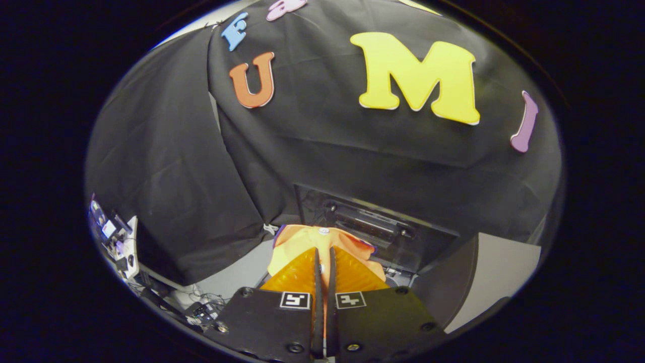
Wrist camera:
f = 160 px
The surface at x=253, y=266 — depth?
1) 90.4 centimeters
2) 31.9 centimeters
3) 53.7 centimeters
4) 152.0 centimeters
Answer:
1
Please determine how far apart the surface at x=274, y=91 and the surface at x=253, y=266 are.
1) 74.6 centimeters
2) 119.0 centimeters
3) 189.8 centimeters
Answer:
2
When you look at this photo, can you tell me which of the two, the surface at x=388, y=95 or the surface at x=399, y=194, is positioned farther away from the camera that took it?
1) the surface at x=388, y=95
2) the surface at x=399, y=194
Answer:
2
